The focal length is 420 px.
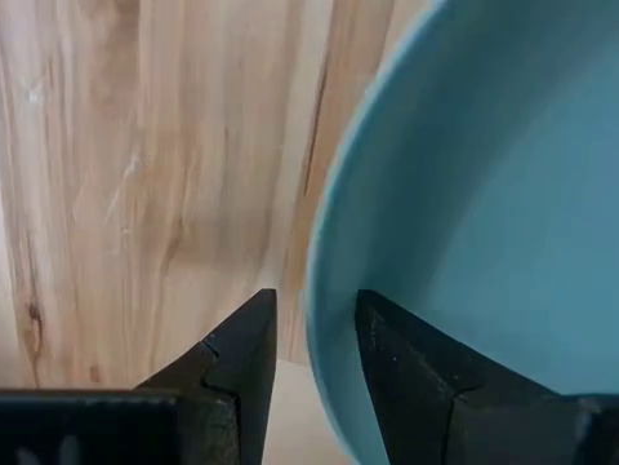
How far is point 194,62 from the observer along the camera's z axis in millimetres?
98

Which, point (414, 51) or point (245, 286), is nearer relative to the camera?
point (414, 51)

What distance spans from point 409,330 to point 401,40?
60 millimetres

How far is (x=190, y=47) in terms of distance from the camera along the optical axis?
97 millimetres

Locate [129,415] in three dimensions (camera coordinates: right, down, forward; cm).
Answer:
(-1.5, 1.5, 3.3)

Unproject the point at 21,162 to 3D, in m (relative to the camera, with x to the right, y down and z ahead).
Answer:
(-0.083, -0.020, 0.115)

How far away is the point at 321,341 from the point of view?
102mm

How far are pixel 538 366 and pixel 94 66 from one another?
5.48 inches

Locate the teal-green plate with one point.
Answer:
[516, 194]

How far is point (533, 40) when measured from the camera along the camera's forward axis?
0.084 metres

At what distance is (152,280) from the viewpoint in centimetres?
12.4

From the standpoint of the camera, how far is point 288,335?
0.123 m

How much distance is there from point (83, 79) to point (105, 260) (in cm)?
5.2

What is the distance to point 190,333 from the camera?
129 mm

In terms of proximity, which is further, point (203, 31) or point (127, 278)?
point (127, 278)

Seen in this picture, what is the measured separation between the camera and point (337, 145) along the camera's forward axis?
0.101m

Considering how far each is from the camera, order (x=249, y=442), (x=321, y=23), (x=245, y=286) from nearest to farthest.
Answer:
(x=249, y=442), (x=321, y=23), (x=245, y=286)

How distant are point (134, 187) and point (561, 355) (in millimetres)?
123
